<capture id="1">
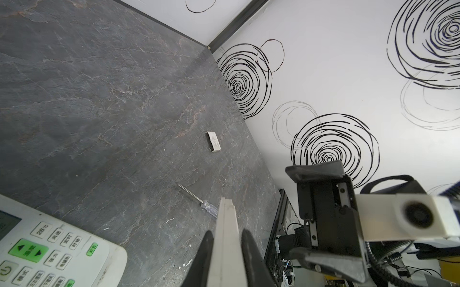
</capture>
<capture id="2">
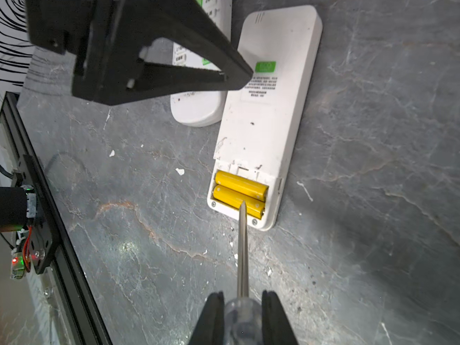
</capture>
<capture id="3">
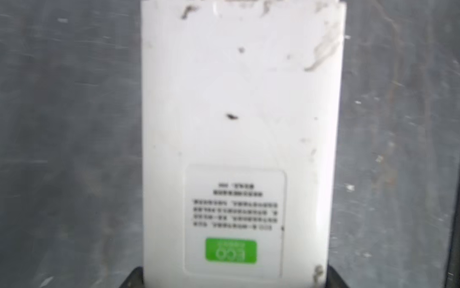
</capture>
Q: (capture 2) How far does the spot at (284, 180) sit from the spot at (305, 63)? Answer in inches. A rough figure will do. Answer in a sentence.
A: The Euclidean distance from the spot at (305, 63) to the spot at (284, 180) measures 3in.
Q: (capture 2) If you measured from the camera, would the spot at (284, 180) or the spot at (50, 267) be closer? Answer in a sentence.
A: Between the spot at (284, 180) and the spot at (50, 267), the one closer to the camera is the spot at (284, 180).
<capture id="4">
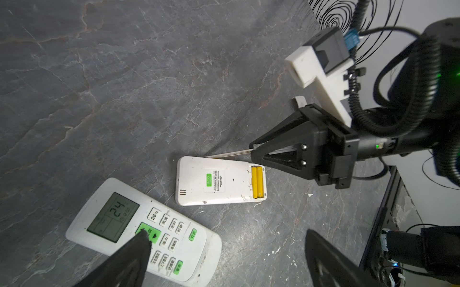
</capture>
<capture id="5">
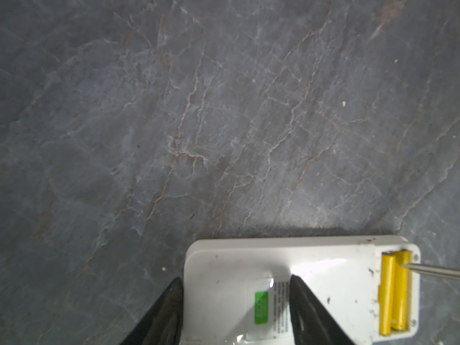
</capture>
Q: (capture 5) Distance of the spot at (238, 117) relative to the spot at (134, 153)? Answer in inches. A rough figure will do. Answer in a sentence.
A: A straight line from the spot at (134, 153) to the spot at (238, 117) would be 2in long.
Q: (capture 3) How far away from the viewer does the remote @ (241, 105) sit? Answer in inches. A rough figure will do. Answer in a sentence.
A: Seen from the camera, the remote @ (241, 105) lies at a depth of 3in.
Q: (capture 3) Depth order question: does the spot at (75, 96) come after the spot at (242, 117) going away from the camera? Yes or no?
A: yes
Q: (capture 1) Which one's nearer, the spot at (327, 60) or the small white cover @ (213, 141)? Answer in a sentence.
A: Of the spot at (327, 60) and the small white cover @ (213, 141), nearest the camera position is the small white cover @ (213, 141).
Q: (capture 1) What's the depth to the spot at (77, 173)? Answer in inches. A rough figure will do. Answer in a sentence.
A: The estimated depth of the spot at (77, 173) from the camera is 8in.
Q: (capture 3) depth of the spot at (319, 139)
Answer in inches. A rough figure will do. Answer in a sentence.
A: The depth of the spot at (319, 139) is 3in.
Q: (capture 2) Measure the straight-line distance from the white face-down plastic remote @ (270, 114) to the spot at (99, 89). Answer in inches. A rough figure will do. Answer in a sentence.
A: Going straight from the white face-down plastic remote @ (270, 114) to the spot at (99, 89) covers 4in.
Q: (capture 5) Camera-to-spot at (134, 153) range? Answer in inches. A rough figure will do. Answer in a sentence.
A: The spot at (134, 153) lies at roughly 4in from the camera.
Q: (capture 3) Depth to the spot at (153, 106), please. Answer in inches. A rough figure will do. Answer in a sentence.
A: Looking through the camera, the spot at (153, 106) is about 3in away.
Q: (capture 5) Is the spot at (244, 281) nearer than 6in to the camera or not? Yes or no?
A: yes
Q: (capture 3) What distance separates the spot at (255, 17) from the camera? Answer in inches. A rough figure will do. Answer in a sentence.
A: The picture puts the spot at (255, 17) at a depth of 3in.
